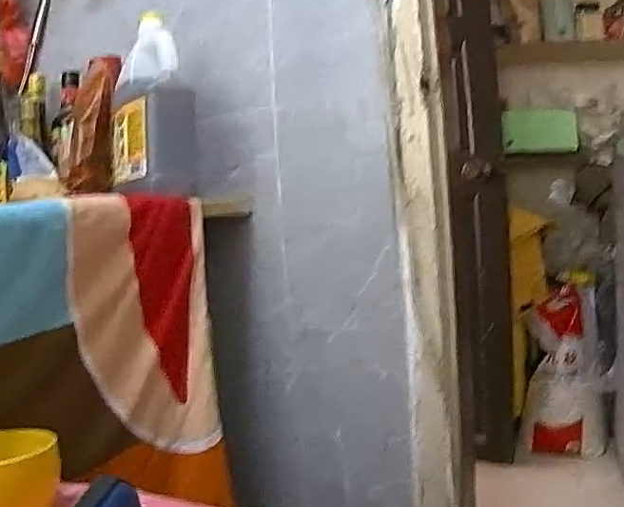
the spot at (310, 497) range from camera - 77.9 centimetres
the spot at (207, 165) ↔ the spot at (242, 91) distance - 11.1 centimetres
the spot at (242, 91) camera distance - 77.1 centimetres
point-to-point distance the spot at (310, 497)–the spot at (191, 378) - 28.9 centimetres
